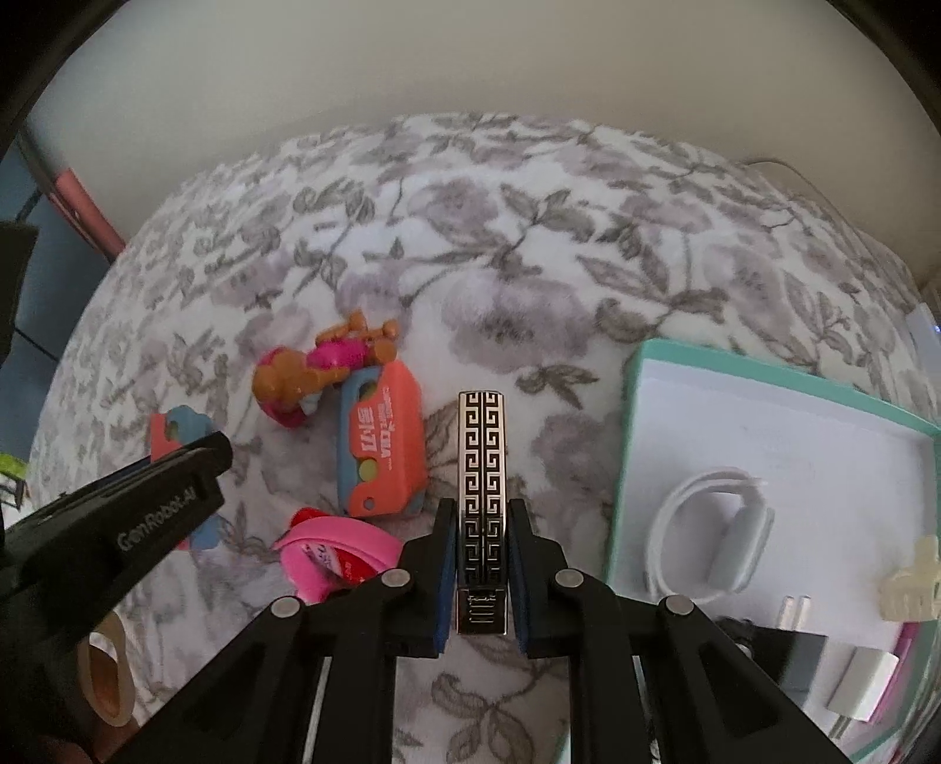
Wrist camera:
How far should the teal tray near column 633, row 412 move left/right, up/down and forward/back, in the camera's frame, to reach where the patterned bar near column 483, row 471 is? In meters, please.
0.059m left, 0.019m down, 0.016m back
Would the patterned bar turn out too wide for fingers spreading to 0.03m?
No
